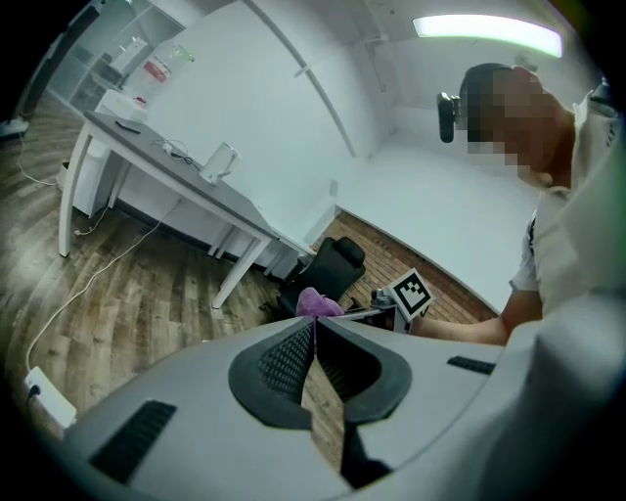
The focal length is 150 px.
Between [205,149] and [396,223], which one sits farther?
[396,223]

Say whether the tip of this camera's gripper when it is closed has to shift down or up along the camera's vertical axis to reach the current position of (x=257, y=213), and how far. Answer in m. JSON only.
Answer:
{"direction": "up", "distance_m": 0.294}

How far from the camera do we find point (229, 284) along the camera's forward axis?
0.942m

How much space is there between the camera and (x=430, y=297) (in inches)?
7.73

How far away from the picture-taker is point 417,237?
124.4 centimetres

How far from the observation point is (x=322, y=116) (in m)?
1.308

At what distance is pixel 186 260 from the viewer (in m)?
1.088

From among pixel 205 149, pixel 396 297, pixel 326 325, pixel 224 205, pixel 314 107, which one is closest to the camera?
pixel 326 325

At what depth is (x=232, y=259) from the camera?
164.2 centimetres

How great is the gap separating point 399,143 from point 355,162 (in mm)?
778

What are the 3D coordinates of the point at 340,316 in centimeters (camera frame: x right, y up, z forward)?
(4.6, -11.8, 22.8)

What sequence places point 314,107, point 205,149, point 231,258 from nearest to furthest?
point 205,149 → point 314,107 → point 231,258

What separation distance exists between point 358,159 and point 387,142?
646 millimetres

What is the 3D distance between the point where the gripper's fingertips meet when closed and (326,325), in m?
0.016

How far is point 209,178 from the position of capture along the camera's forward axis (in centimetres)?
74.2

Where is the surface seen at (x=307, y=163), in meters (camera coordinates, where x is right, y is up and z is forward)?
(-0.054, 0.897, 1.531)

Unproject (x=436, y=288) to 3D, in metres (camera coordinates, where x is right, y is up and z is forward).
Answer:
(1.119, -0.392, 1.086)

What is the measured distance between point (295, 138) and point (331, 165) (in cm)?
56.1

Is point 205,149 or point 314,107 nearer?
point 205,149

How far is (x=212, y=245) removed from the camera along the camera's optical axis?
1.422 metres

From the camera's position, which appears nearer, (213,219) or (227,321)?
(227,321)

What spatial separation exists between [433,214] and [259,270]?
2.170 meters

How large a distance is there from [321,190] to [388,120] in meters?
1.603

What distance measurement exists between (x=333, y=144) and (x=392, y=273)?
1.585m

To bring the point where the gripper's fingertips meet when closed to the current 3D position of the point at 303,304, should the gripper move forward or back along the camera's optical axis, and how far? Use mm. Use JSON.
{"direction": "forward", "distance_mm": 143}

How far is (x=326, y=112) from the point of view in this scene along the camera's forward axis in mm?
1291

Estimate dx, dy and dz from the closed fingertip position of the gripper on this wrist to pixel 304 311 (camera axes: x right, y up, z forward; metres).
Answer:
(-0.022, -0.064, 0.137)
